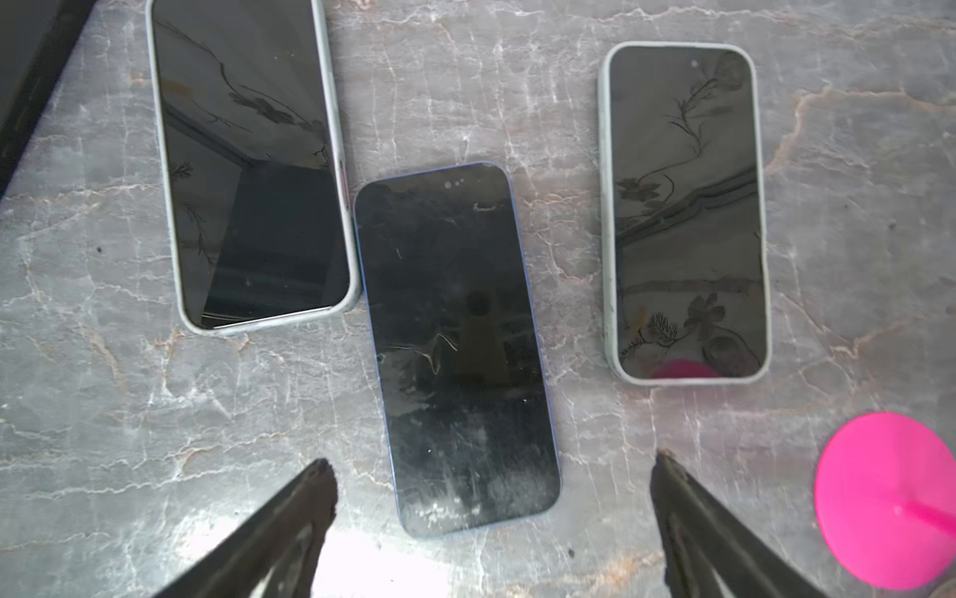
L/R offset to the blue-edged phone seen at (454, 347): left 0.6 inches
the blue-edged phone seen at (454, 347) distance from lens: 5.8 inches
